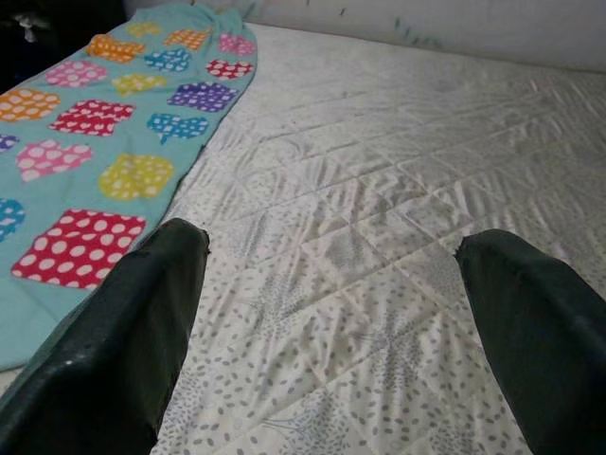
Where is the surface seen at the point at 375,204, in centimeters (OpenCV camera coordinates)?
(12.3, -3.5, 64.9)

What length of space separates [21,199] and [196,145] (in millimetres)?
295

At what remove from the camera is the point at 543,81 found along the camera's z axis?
1115 mm

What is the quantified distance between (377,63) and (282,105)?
1.319 ft

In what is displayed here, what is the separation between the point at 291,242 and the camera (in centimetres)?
57.2

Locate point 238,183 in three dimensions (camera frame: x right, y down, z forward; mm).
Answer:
(-111, -72, 666)

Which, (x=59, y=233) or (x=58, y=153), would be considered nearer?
(x=59, y=233)

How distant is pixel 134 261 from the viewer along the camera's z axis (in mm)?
71

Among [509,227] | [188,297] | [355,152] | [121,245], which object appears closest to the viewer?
[188,297]

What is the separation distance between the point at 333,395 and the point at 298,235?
241mm

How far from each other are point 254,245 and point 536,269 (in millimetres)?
502

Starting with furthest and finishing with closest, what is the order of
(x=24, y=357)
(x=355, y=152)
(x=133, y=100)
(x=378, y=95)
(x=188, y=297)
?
(x=378, y=95), (x=133, y=100), (x=355, y=152), (x=24, y=357), (x=188, y=297)

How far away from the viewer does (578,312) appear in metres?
0.063

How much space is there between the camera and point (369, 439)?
1.261ft

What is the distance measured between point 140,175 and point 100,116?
0.238 metres

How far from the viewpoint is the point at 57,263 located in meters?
0.514

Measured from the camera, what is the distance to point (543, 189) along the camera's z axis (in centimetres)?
72.6

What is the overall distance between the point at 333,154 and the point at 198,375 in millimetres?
480

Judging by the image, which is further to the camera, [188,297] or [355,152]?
[355,152]

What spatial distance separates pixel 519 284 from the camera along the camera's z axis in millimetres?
76

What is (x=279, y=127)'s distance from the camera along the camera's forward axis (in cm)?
81.4

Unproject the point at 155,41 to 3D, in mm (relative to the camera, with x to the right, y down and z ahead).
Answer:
(-413, -517, 1078)

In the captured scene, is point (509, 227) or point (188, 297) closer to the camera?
point (188, 297)
